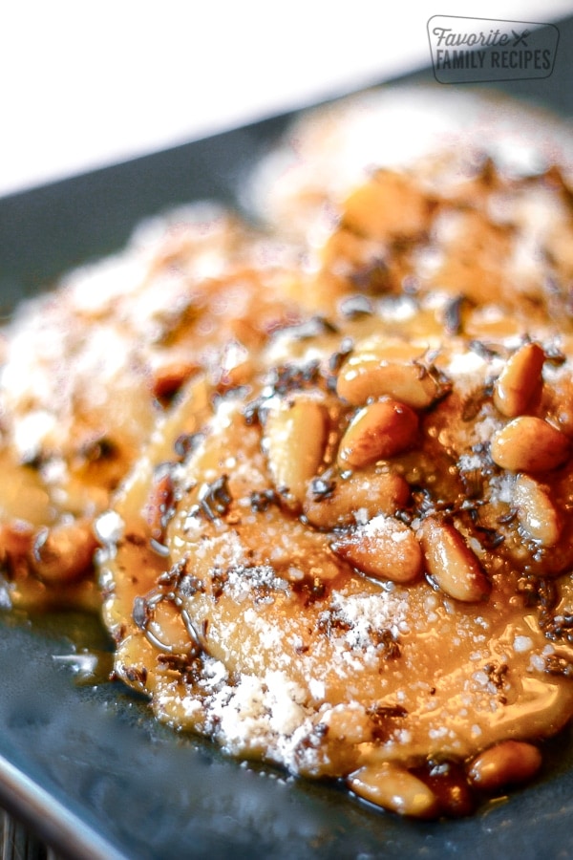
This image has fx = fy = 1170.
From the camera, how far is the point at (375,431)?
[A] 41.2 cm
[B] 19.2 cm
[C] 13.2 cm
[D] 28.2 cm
C
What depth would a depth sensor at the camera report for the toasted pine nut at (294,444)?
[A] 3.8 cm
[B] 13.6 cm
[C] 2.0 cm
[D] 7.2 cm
B
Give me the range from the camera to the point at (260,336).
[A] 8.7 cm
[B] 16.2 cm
B
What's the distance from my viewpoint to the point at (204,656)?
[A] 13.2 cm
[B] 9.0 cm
A
